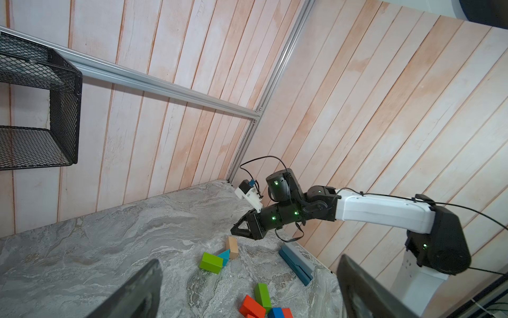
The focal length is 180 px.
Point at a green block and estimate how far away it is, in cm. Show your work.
Pixel: (210, 264)
Edges: (202, 259), (222, 266)
Size in the image = sqrt((222 - 202)**2 + (266 - 259)**2) = 21 px
Actual size ~ 5.8 cm
Depth = focal length * actual size / size in the image = 180 * 5.8 / 21 = 49.7 cm
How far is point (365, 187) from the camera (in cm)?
74.1
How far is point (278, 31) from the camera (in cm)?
76.1
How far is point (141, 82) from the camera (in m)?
0.426
